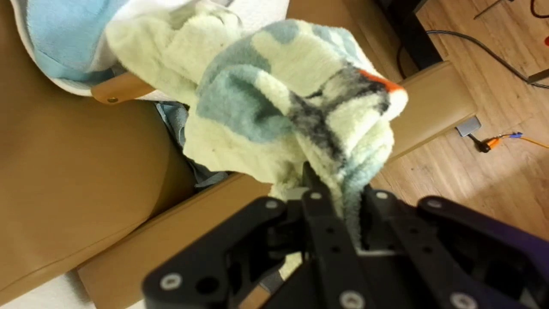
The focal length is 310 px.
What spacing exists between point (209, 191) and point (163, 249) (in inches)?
4.48

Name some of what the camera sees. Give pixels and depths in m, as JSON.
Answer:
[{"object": "towel", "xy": [252, 107], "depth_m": 0.160}]

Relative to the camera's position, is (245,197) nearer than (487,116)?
Yes

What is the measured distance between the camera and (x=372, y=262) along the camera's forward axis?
0.092 meters

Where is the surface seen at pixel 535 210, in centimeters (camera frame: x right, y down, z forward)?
(95.3, 20.2, 115.7)

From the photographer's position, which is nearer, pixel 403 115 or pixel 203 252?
pixel 203 252

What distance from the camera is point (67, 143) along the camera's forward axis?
0.434 metres

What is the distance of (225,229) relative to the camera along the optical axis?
105 millimetres

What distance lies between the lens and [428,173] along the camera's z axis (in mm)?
1180

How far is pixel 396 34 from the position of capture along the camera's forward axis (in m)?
1.189

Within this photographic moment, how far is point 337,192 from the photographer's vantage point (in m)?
0.137

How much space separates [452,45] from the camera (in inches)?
47.33

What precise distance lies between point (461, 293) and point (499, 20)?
1.527 metres

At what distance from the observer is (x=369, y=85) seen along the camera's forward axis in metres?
0.138

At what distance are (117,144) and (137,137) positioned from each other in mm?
46

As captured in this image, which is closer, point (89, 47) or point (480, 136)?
point (89, 47)

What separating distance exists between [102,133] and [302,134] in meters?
0.450

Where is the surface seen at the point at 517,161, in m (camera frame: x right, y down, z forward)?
(0.895, 0.023, 1.170)
